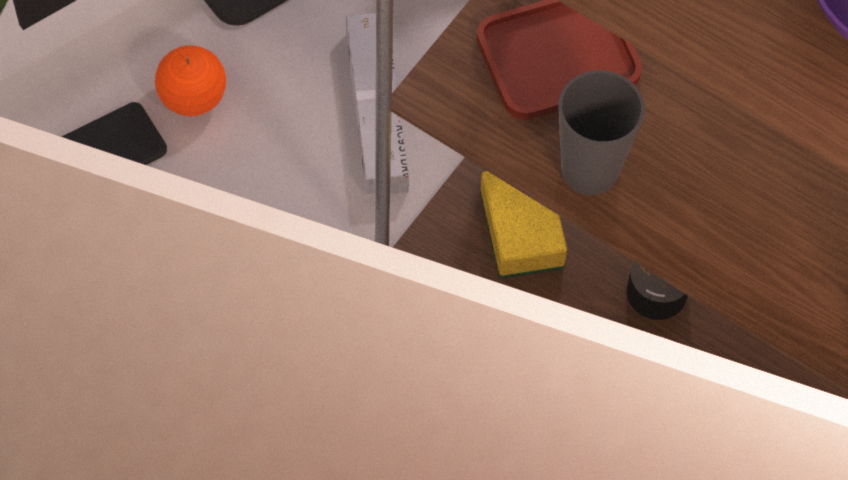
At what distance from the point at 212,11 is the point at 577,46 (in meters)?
0.524

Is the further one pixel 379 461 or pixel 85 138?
pixel 85 138

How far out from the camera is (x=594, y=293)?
7.151ft

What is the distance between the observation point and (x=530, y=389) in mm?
1705

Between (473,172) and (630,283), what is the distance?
0.205m

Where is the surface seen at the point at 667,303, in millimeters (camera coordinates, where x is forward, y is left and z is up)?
(2136, -234, -61)

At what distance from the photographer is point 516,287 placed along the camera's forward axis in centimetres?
218.1

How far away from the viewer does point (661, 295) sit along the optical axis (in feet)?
6.953

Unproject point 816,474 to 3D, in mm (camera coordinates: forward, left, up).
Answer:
(1655, -292, -175)

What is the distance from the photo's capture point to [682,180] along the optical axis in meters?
1.892

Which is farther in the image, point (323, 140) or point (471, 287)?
point (323, 140)

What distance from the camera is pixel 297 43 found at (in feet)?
7.580

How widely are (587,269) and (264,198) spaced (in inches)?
13.01

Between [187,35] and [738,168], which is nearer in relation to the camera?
[738,168]

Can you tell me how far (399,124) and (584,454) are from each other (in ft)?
1.822

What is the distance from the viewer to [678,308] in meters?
2.160

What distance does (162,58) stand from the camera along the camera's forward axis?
2244 mm

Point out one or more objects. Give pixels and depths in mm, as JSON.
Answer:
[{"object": "tray", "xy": [548, 54], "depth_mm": 1943}]
